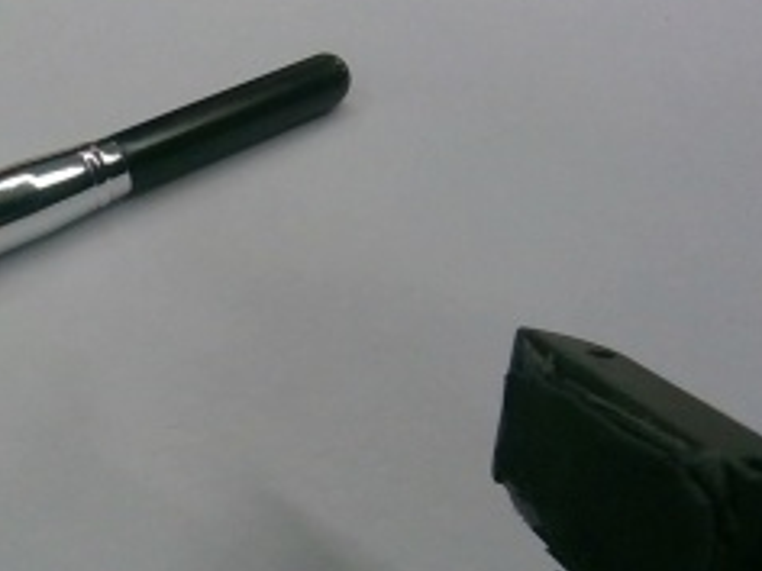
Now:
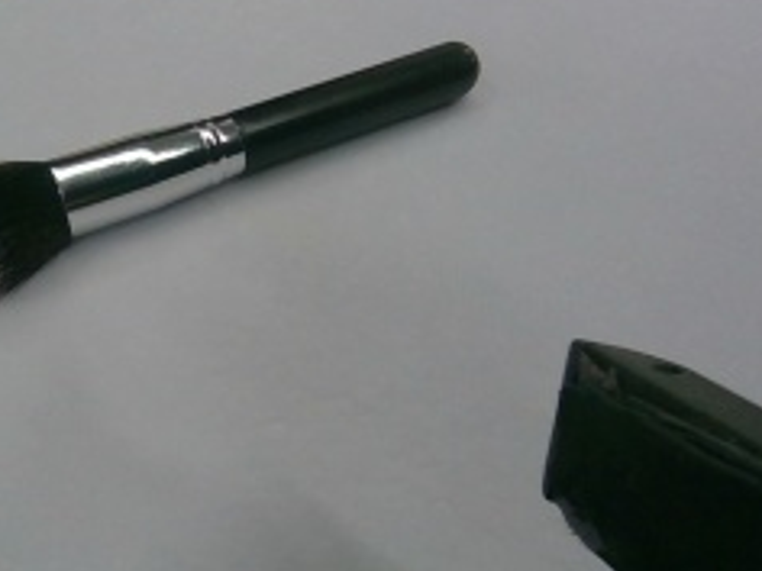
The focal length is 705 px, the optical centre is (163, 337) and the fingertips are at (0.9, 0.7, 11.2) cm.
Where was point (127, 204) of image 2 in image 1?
[16, 232]
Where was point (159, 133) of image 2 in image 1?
[43, 160]
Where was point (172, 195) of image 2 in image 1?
[61, 219]
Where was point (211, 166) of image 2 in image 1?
[97, 188]
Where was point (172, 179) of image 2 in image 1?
[59, 203]
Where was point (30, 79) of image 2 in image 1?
out of view
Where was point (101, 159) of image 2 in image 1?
out of view
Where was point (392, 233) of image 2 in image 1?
[281, 238]
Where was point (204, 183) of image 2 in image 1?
[92, 205]
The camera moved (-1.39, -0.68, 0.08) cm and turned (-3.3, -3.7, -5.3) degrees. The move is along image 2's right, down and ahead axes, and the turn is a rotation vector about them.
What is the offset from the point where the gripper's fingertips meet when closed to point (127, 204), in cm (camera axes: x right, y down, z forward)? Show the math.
Match in image 1: (16, 232)
Lens distortion: small
Corrected for the turn = (16, 232) rotated by (3.3, 3.7, 5.3) degrees = (74, 180)
Shift in x = 74 - 127 = -53 px
Pixels from centre = 74 - 163 = -89 px
Depth = (focal length * move right - pixels from centre * move ahead) / shift = (705 * (-1.39) - (-89) * 0.08) / (-53) = (-979.95 - (-7.12)) / (-53) = -972.83 / (-53) = 18.4 cm
Right of the camera = (x - centre x) * depth / focal length = (127 - 163) * 18.4 / 705 = -0.9 cm
Down from the camera = (y - centre y) * depth / focal length = (204 - 337) * 18.4 / 705 = -3.5 cm
Offset = (right, down, depth) - fingertips = (-0.9, -3.5, 18.4) - (0.9, 0.7, 11.2) = (-1.8, -4.2, 7.2) cm
Would the fingertips close on that exact spot? no
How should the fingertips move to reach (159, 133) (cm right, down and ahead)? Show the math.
Match in image 1: (43, 160)
Lens distortion: small
Corrected for the turn = (43, 160) rotated by (3.3, 3.7, 5.3) degrees = (107, 109)
Shift in x = 107 - 159 = -52 px
Pixels from centre = 107 - 163 = -56 px
Depth = (focal length * move right - pixels from centre * move ahead) / shift = (705 * (-1.39) - (-56) * 0.08) / (-52) = (-979.95 - (-4.48)) / (-52) = -975.47 / (-52) = 18.8 cm
Right of the camera = (x - centre x) * depth / focal length = (159 - 163) * 18.8 / 705 = -0.1 cm
Down from the camera = (y - centre y) * depth / focal length = (133 - 337) * 18.8 / 705 = -5.4 cm
Offset = (right, down, depth) - fingertips = (-0.1, -5.4, 18.8) - (0.9, 0.7, 11.2) = (-1.0, -6.1, 7.6) cm
Would the fingertips close on that exact spot? no
